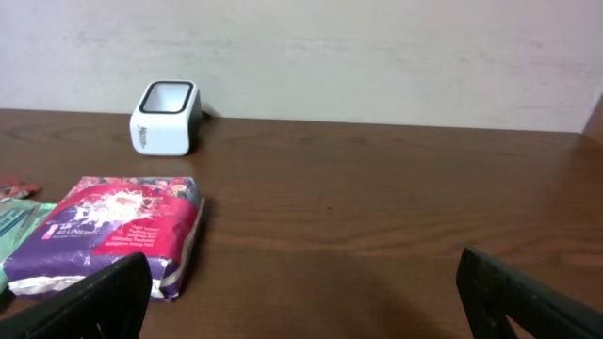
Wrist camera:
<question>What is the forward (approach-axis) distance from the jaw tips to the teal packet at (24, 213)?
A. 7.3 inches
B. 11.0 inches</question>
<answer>A.</answer>
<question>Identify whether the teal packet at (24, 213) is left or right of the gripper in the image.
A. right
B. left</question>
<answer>B.</answer>
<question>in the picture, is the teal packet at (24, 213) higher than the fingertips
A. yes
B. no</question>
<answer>A.</answer>
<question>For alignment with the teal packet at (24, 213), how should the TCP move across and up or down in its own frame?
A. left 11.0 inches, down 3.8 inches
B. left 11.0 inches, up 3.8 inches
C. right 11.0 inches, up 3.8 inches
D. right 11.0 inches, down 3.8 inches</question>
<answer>A.</answer>
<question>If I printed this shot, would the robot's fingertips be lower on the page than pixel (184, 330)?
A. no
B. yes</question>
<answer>A.</answer>
